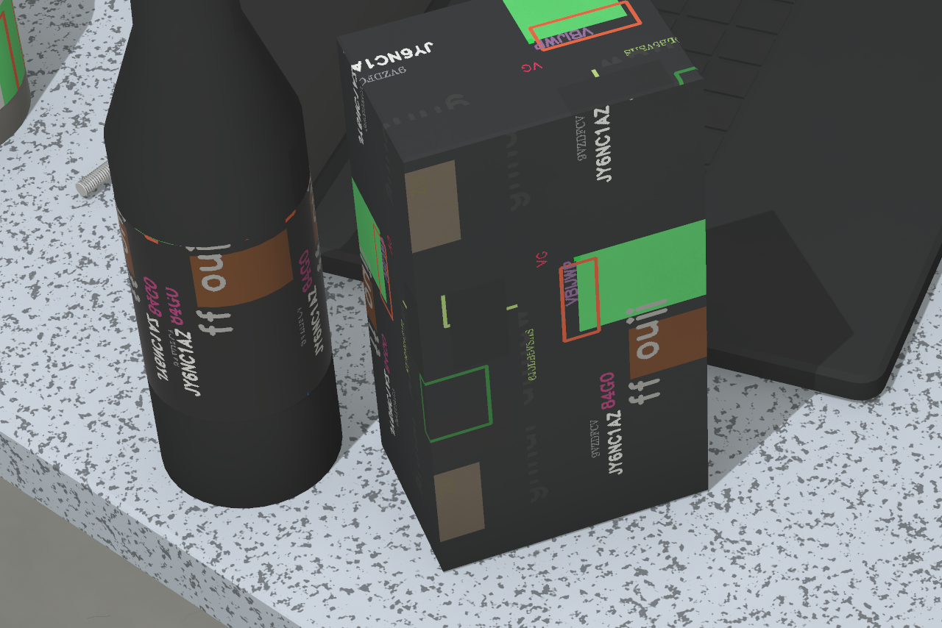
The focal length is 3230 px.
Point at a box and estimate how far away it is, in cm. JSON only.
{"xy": [531, 263], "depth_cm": 94.2}
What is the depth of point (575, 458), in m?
1.005
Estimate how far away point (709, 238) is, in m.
1.105
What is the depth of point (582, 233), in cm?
94.2
